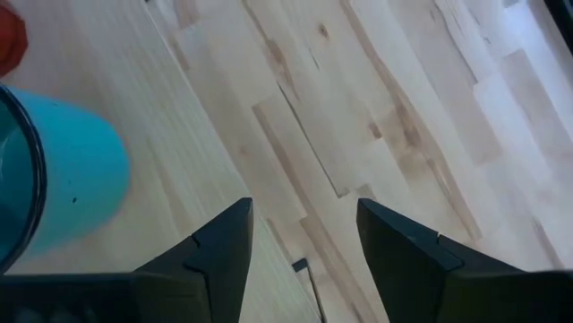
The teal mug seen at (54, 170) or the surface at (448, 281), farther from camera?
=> That's the teal mug seen at (54, 170).
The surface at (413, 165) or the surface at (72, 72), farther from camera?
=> That's the surface at (413, 165).
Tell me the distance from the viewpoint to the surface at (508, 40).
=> Maybe 382 mm.
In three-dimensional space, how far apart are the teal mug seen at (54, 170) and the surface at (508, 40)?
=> The distance is about 502 mm.
